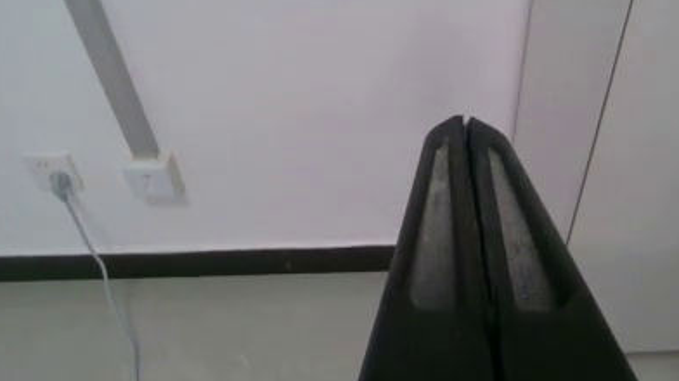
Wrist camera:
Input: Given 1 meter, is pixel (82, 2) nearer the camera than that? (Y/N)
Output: Y
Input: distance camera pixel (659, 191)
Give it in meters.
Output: approx. 0.521 meters
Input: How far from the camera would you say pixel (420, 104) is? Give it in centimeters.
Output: approx. 77.0 centimeters
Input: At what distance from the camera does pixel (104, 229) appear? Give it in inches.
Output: approx. 37.7 inches
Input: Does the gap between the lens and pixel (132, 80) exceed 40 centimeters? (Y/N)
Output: Y
